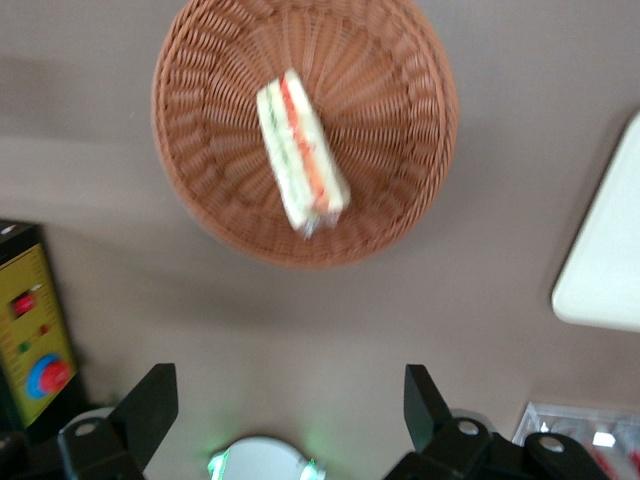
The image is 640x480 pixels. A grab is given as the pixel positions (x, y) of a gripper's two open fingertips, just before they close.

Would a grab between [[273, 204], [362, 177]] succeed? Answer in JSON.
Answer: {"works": true}

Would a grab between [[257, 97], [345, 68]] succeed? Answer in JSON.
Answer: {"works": false, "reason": "slips"}

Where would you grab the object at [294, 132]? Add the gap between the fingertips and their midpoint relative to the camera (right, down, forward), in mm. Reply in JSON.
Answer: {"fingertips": [[258, 155], [325, 110]], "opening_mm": 77, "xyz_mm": [-30, -105, 363]}

